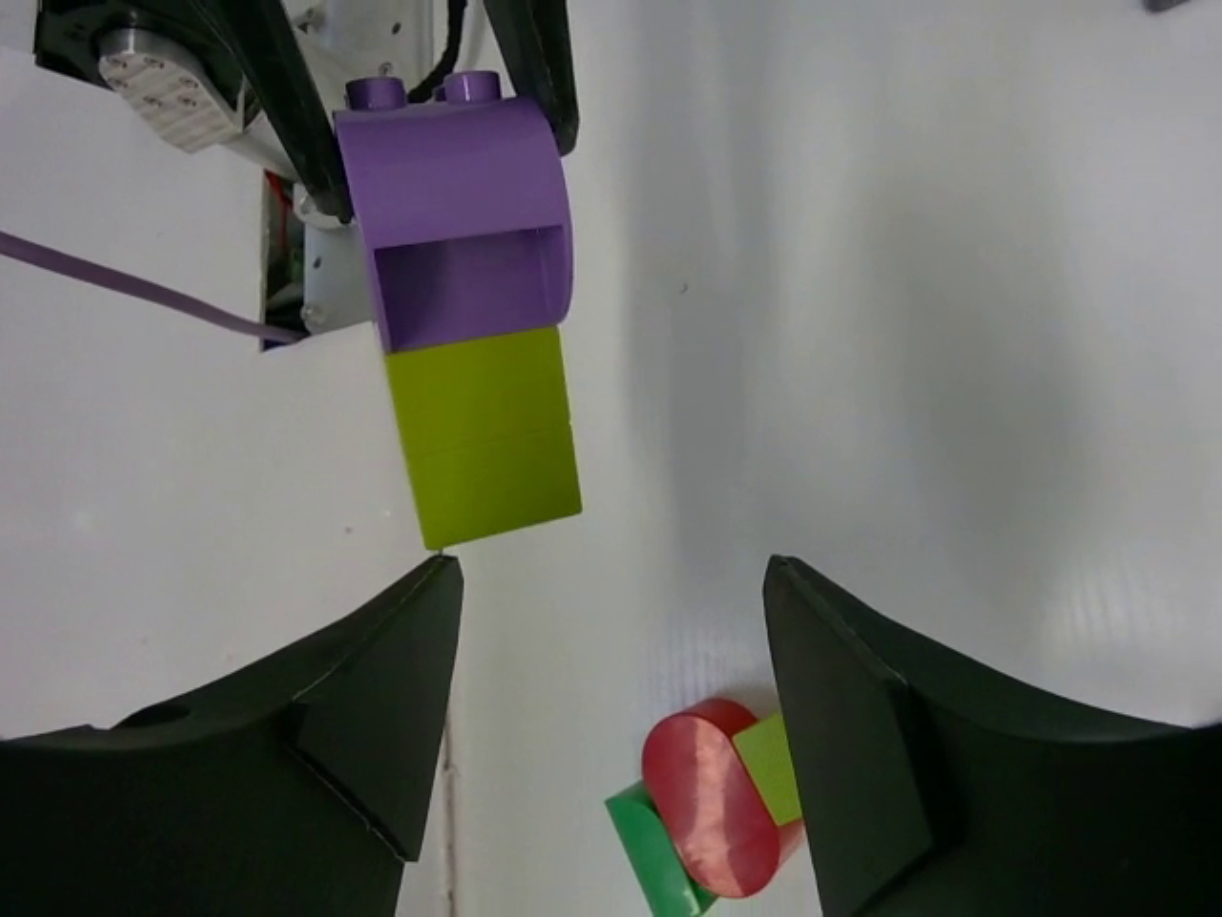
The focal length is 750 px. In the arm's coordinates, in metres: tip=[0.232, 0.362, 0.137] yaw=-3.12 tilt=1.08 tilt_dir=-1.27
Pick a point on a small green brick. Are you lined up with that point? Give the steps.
Small green brick: pixel (760, 746)
Spot straight below the gripper: (799, 580)
Offset right in the picture ≈ -0.009 m
Offset up in the picture ≈ -0.057 m
Picture right, in the arm's axes = (cos(yaw), sin(yaw)) = (cos(-3.12), sin(-3.12)) = (-1.000, -0.022)
Picture up, in the arm's axes = (-sin(yaw), cos(yaw)) = (0.022, -1.000)
Move = offset right × picture right + offset up × picture up = -0.009 × (-1.000, -0.022) + (-0.057) × (0.022, -1.000) = (0.008, 0.057) m
Target = tip + move = (0.232, 0.362) + (0.008, 0.057) = (0.240, 0.419) m
Length of the move = √(0.008² + 0.057²) = 0.058 m
Lined up (within 0.02 m)? 0.058 ≥ 0.02, so no
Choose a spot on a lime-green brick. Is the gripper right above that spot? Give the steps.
Lime-green brick: pixel (482, 405)
Spot straight below the gripper: (799, 580)
Offset right in the picture ≈ -0.012 m
Offset up in the picture ≈ 0.030 m
Picture right, in the arm's axes = (cos(yaw), sin(yaw)) = (cos(-3.12), sin(-3.12)) = (-1.000, -0.022)
Picture up, in the arm's axes = (-sin(yaw), cos(yaw)) = (0.022, -1.000)
Move = offset right × picture right + offset up × picture up = -0.012 × (-1.000, -0.022) + 0.030 × (0.022, -1.000) = (0.013, -0.030) m
Target = tip + move = (0.232, 0.362) + (0.013, -0.030) = (0.245, 0.332) m
Length of the move = √(0.013² + (-0.030)²) = 0.033 m
Lined up (within 0.02 m)? 0.033 ≥ 0.02, so no
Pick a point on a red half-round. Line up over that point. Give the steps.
Red half-round: pixel (732, 845)
Spot straight below the gripper: (799, 580)
Offset right in the picture ≈ -0.020 m
Offset up in the picture ≈ -0.090 m
Picture right, in the arm's axes = (cos(yaw), sin(yaw)) = (cos(-3.12), sin(-3.12)) = (-1.000, -0.022)
Picture up, in the arm's axes = (-sin(yaw), cos(yaw)) = (0.022, -1.000)
Move = offset right × picture right + offset up × picture up = -0.020 × (-1.000, -0.022) + (-0.090) × (0.022, -1.000) = (0.018, 0.090) m
Target = tip + move = (0.232, 0.362) + (0.018, 0.090) = (0.250, 0.452) m
Length of the move = √(0.018² + 0.090²) = 0.092 m
Lined up already (within 0.02 m)? 0.092 ≥ 0.02, so no
